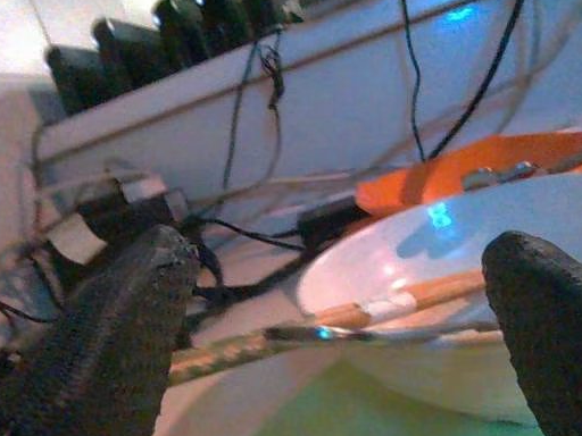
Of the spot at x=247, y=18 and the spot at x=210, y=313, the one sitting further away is the spot at x=247, y=18.
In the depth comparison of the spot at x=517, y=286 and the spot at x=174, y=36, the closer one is the spot at x=517, y=286.
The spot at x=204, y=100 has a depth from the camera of 573mm.
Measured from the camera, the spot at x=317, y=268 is 236mm away.
